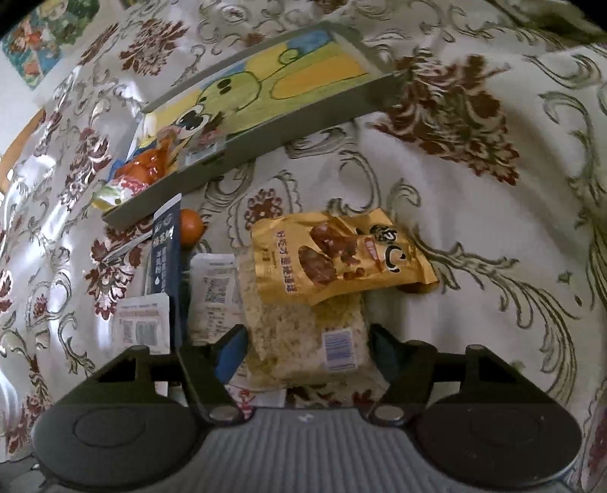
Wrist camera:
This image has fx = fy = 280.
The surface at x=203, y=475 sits 3.8 centimetres from the camera.
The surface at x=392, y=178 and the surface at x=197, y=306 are 17.1 centimetres apart.
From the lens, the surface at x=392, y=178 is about 18.6 centimetres away.
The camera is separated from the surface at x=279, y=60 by 34.4 centimetres.
